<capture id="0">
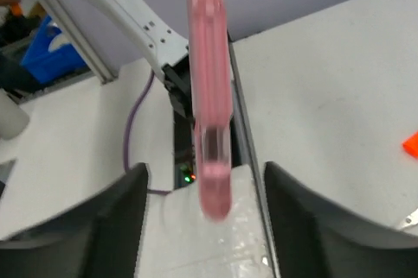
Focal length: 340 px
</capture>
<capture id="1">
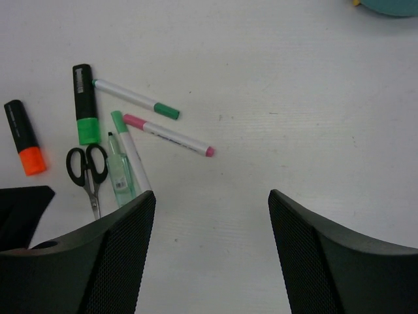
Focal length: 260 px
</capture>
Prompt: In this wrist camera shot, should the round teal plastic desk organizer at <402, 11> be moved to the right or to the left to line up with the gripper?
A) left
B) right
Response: A

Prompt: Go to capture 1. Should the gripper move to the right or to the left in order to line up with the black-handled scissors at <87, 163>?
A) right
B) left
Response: B

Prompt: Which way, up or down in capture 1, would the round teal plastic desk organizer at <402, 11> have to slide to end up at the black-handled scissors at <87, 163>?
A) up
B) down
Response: B

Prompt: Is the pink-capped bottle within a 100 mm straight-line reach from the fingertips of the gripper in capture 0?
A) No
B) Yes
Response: B

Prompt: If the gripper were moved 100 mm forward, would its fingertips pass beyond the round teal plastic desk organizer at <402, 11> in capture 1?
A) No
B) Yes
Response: A

